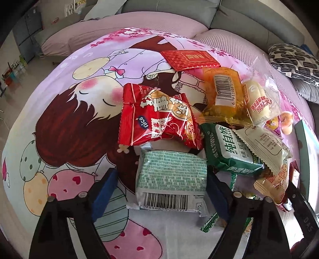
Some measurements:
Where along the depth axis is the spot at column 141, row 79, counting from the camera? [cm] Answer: Approximately 16.2 cm.
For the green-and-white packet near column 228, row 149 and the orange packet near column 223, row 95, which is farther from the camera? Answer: That would be the orange packet.
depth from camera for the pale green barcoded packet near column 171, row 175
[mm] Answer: I'd estimate 90 mm.
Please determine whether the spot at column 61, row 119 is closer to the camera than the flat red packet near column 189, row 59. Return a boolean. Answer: true
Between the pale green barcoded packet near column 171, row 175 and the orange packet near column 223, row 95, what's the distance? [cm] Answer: About 10.1 cm.
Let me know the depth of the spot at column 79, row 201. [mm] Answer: Maybe 59 mm.
